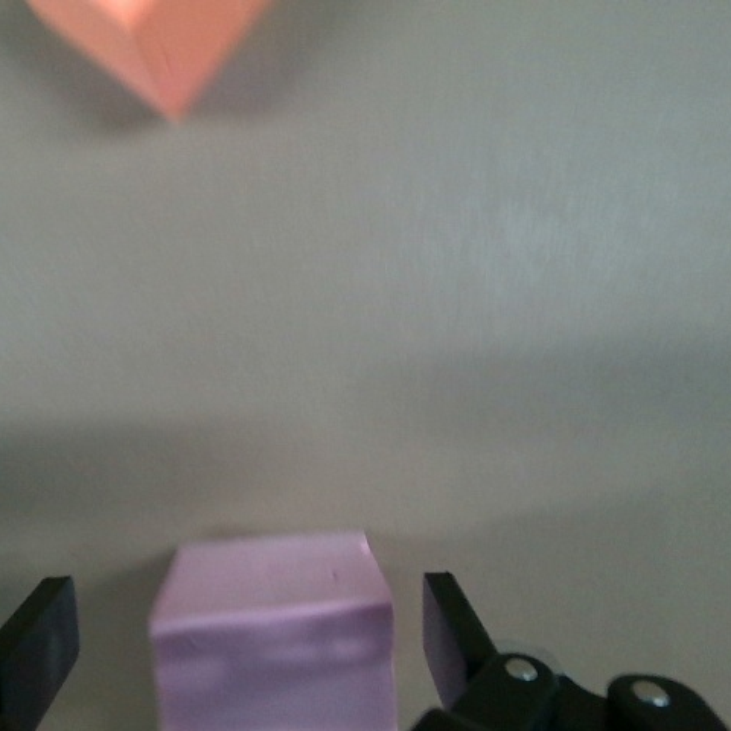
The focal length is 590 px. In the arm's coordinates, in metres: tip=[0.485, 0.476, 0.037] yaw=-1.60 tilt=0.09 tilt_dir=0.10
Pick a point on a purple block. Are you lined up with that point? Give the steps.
Purple block: pixel (273, 628)
Spot straight below the gripper: (252, 582)
Offset right in the image ≈ 0.006 m
Offset up in the image ≈ -0.004 m
Image right, in the arm's axes = (cos(yaw), sin(yaw)) = (cos(-1.60), sin(-1.60)) = (-0.029, -1.000)
Image up, in the arm's axes = (-sin(yaw), cos(yaw)) = (1.000, -0.029)
Move = offset right × image right + offset up × image up = 0.006 × (-0.029, -1.000) + (-0.004) × (1.000, -0.029) = (-0.004, -0.006) m
Target = tip + move = (0.485, 0.476) + (-0.004, -0.006) = (0.481, 0.470) m
Distance to move = √((-0.004)² + (-0.006)²) = 0.007 m
Lined up (within 0.02 m)? 0.007 < 0.02, so yes
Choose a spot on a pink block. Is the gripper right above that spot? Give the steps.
Pink block: pixel (163, 46)
Spot straight below the gripper: (252, 582)
Offset right in the image ≈ -0.022 m
Offset up in the image ≈ 0.146 m
Image right, in the arm's axes = (cos(yaw), sin(yaw)) = (cos(-1.60), sin(-1.60)) = (-0.029, -1.000)
Image up, in the arm's axes = (-sin(yaw), cos(yaw)) = (1.000, -0.029)
Move = offset right × image right + offset up × image up = -0.022 × (-0.029, -1.000) + 0.146 × (1.000, -0.029) = (0.147, 0.018) m
Target = tip + move = (0.485, 0.476) + (0.147, 0.018) = (0.632, 0.494) m
Distance to move = √(0.147² + 0.018²) = 0.148 m
Lined up (within 0.02 m)? 0.148 ≥ 0.02, so no
